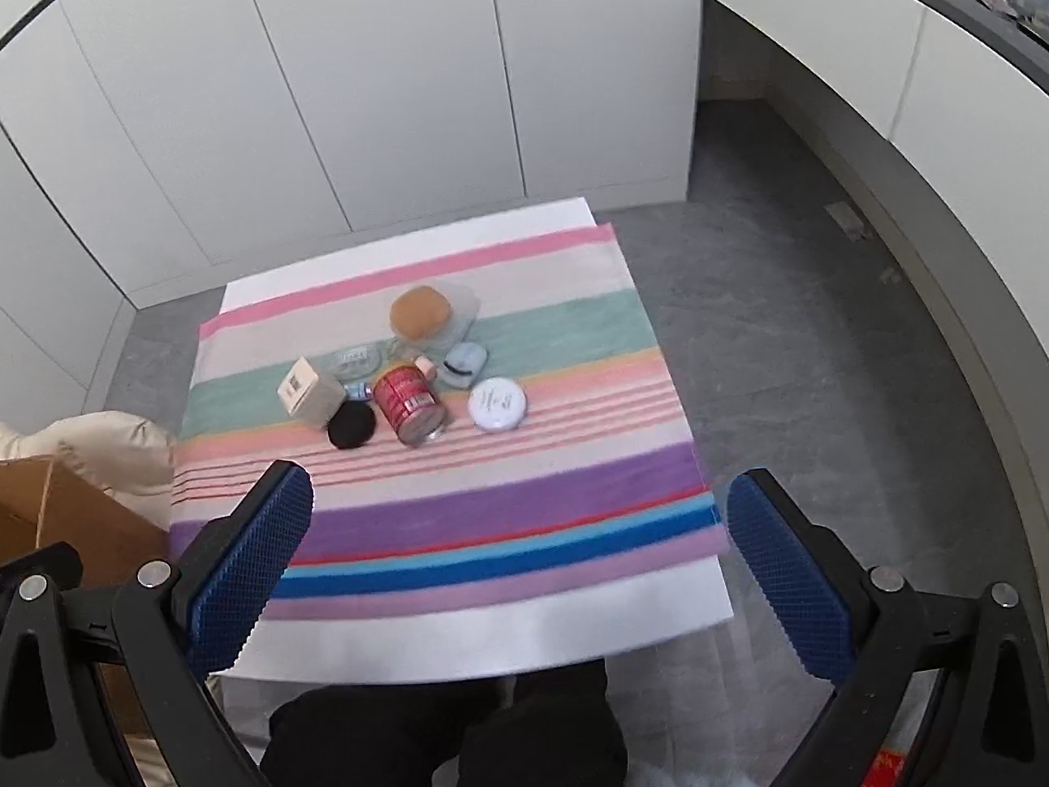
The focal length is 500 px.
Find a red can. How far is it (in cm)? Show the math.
Position in the image: (412, 401)
Endpoints: (387, 372), (430, 435)
Size in the image = √((430 − 387)² + (435 − 372)²) = 76 px
Real size ≈ 7.4 cm
Depth = focal length × real size ÷ size in the image = 500 × 7.4 ÷ 76 = 48.7 cm
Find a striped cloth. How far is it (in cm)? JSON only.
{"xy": [481, 510], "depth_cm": 43.3}
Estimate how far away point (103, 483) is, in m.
0.499
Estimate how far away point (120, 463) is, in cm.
47.4
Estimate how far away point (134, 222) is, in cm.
110.2
